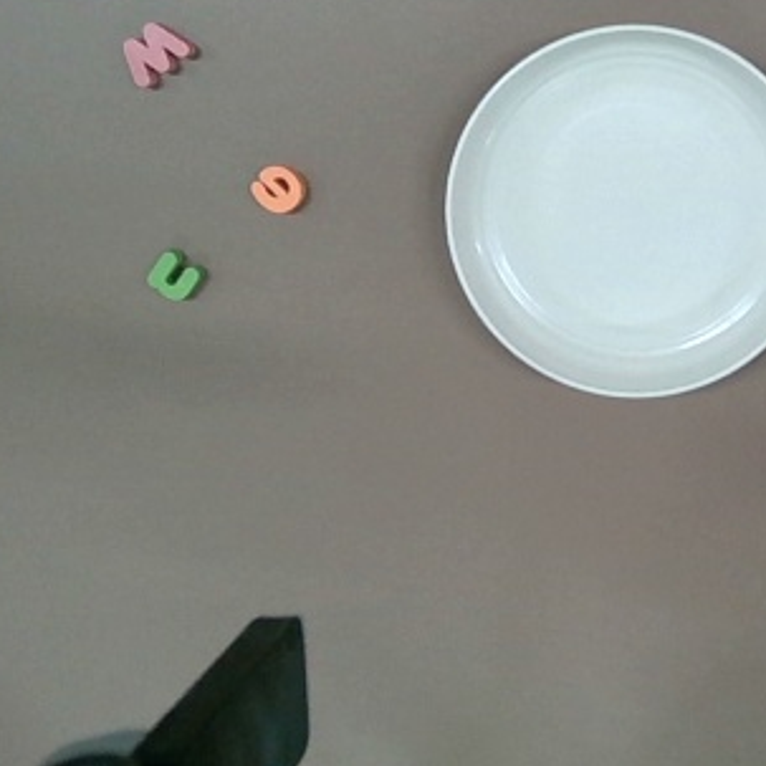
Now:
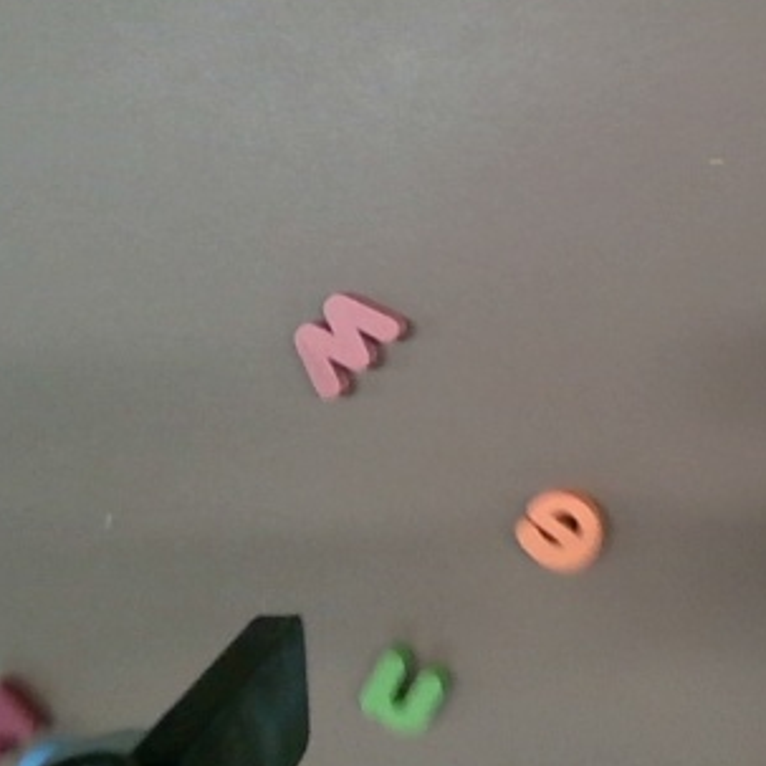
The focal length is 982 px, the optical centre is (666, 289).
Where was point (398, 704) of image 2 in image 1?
[170, 281]
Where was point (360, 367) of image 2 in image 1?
[163, 71]
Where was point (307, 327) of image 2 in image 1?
[131, 41]
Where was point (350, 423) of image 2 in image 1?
[155, 106]
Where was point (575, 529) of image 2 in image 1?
[287, 191]
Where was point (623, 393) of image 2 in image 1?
[324, 111]
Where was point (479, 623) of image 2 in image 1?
[225, 240]
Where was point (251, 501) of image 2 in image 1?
[89, 146]
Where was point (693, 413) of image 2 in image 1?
[365, 130]
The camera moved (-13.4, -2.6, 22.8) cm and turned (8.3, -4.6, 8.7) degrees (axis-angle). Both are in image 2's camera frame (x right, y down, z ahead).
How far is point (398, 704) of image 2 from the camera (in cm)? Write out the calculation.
Same point in image 1: (170, 281)
Lens distortion: small
Corrected for the turn = (170, 281) rotated by (-8.3, 4.6, -8.7) degrees = (274, 489)
Parallax in y = 489 - 704 = -215 px
Pixels from centre = 489 - 289 = 200 px
Depth = (focal length * move down - pixels from centre * move ahead) / parallax = (982 * (-2.6) - 200 * 22.8) / (-215) = (-2553.2 - 4560) / (-215) = -7113.2 / (-215) = 33.1 cm
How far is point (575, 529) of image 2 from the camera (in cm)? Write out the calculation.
Same point in image 1: (287, 191)
Lens distortion: small
Corrected for the turn = (287, 191) rotated by (-8.3, 4.6, -8.7) degrees = (375, 385)
Parallax in x = 375 - 575 = -200 px
Pixels from centre = 375 - 666 = -291 px
Depth = (focal length * move right - pixels from centre * move ahead) / parallax = (982 * (-13.4) - (-291) * 22.8) / (-200) = (-13158.8 - (-6634.8)) / (-200) = -6524 / (-200) = 32.6 cm
